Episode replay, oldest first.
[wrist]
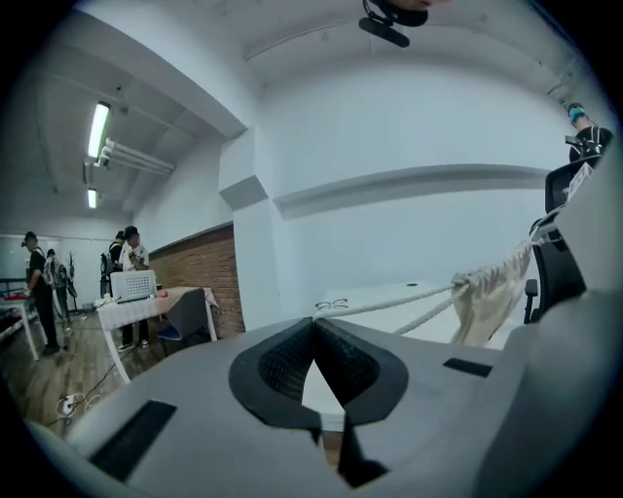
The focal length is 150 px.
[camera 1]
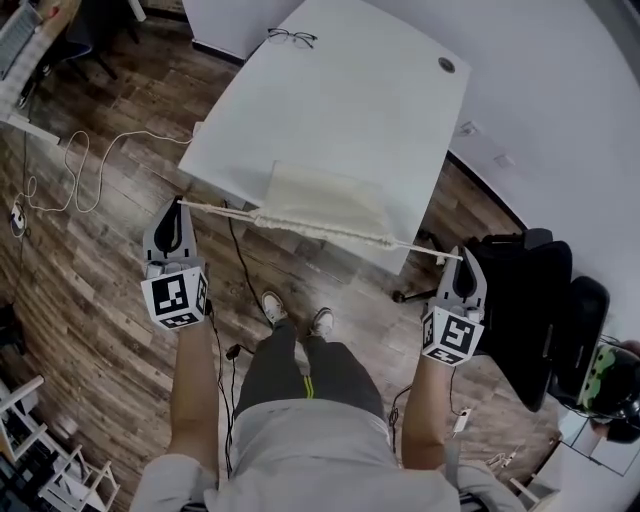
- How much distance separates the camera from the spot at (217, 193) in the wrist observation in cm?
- around 143.8 centimeters
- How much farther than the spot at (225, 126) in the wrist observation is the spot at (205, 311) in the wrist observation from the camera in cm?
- around 30.8 centimeters
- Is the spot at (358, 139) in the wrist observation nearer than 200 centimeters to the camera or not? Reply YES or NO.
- YES
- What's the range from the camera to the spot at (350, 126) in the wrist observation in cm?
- around 94.9 centimeters
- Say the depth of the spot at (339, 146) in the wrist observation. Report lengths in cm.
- around 97.7 centimeters
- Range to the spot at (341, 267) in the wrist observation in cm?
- around 110.2 centimeters
